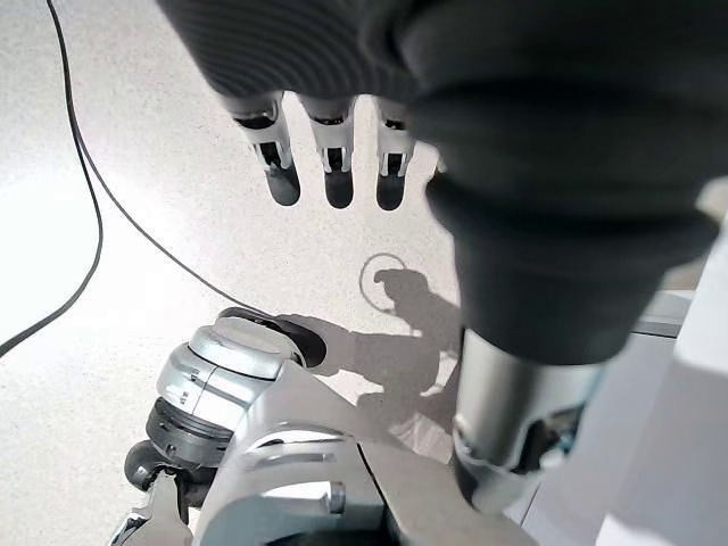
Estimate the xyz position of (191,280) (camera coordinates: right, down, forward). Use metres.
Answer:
(-0.287, -0.034, 0.600)

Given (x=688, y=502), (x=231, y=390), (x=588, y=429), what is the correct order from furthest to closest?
(x=588, y=429)
(x=688, y=502)
(x=231, y=390)

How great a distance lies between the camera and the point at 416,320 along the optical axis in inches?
29.22

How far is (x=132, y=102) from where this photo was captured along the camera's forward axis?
0.58 m

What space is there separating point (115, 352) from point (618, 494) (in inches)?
30.54

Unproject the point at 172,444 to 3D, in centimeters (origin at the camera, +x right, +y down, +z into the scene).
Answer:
(-13.2, 10.2, 24.9)

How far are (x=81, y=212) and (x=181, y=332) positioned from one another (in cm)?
24.0

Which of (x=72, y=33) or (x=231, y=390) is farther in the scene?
(x=72, y=33)

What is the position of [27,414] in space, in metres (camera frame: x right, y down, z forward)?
(-0.497, 0.172, 0.526)

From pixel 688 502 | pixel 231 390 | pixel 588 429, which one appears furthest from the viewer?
pixel 588 429

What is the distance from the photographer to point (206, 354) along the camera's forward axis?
0.862 feet

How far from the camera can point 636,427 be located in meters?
0.52

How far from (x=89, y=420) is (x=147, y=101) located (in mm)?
525

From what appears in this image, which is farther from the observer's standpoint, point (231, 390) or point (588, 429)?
point (588, 429)

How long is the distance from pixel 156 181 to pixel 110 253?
0.14 meters

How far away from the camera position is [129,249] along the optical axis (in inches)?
22.61

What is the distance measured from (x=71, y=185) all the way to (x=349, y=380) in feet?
1.87

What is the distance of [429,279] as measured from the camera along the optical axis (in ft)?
2.48

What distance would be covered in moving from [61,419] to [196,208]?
1.278ft

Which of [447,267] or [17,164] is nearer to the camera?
[17,164]

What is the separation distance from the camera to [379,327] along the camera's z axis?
71.8 cm

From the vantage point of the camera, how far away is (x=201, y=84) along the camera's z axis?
2.020 ft

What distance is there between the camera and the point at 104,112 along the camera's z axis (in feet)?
1.87
